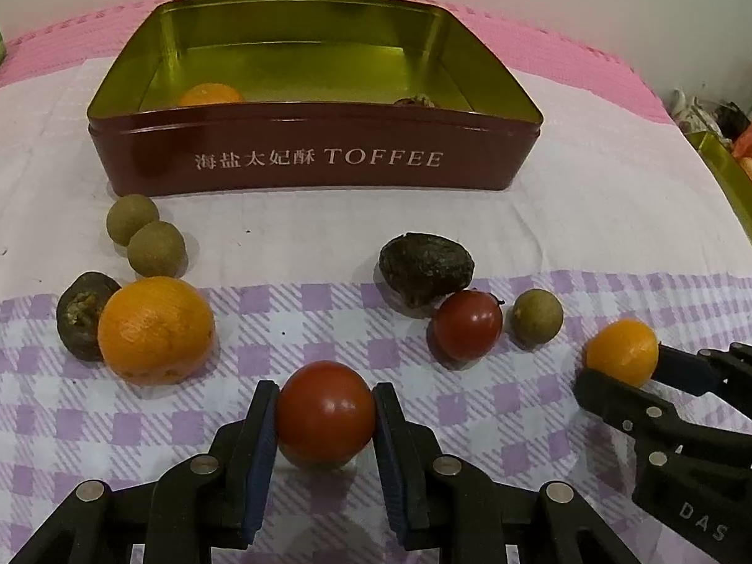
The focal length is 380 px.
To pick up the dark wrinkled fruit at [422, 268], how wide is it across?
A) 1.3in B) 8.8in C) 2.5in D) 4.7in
A

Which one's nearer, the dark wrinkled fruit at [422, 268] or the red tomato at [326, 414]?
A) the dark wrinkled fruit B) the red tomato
B

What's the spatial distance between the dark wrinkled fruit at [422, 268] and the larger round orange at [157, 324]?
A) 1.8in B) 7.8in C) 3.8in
C

